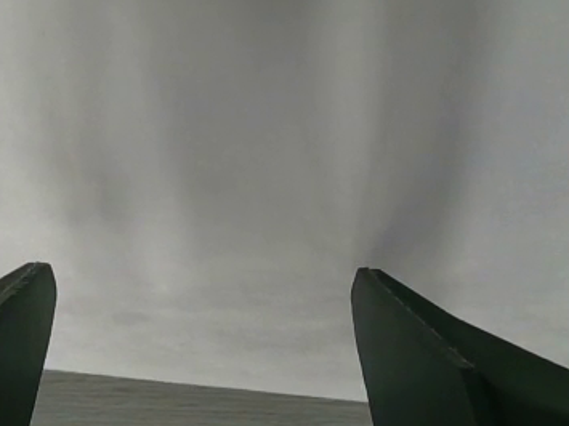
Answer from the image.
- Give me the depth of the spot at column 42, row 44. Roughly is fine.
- 5 inches
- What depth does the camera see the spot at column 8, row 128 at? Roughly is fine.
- 6 inches
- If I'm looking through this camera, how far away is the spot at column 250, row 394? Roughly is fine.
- 8 inches
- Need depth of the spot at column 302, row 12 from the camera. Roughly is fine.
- 5 inches
